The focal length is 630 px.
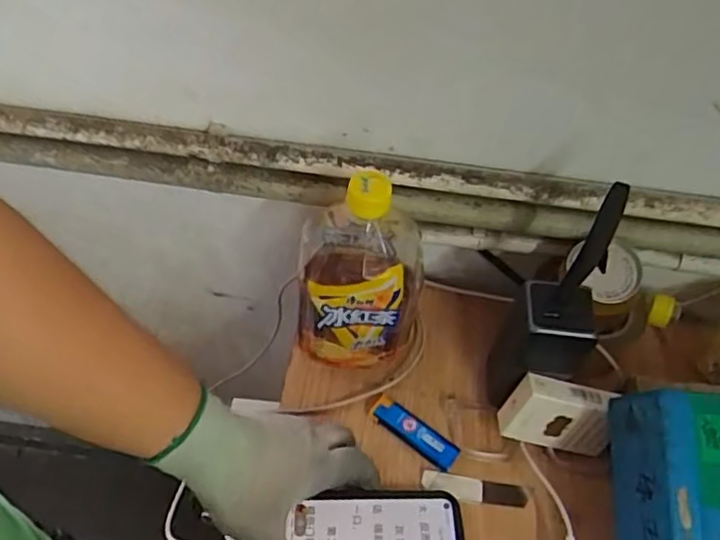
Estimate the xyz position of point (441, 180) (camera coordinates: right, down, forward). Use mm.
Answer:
(66, -73, 511)

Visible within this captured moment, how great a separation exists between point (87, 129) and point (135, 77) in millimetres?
60

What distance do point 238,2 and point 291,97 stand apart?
0.083m

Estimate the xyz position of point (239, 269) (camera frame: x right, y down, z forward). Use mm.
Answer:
(-129, -1, 677)

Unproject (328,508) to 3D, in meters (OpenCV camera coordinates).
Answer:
(-0.024, 0.184, 0.484)

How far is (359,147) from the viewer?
0.526 metres

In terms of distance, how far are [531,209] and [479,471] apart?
8.83 inches

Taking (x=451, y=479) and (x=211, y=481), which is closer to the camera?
(x=211, y=481)

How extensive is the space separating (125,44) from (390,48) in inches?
7.72

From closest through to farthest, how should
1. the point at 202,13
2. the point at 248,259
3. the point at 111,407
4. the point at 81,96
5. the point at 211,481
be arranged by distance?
the point at 111,407
the point at 211,481
the point at 202,13
the point at 81,96
the point at 248,259

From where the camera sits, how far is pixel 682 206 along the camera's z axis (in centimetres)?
51.2

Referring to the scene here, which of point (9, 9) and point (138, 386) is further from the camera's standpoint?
point (9, 9)

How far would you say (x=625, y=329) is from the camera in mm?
550

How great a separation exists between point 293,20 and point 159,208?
0.799ft

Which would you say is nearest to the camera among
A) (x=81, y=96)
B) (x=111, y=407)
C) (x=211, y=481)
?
(x=111, y=407)

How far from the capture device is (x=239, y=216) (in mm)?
589

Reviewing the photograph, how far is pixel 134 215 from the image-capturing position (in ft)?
2.023

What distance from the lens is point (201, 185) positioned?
1.768 feet

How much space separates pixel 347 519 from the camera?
479 millimetres

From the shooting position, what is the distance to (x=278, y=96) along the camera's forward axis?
493mm

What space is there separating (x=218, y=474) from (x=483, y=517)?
0.224 metres

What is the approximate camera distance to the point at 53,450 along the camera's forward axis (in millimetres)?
1232
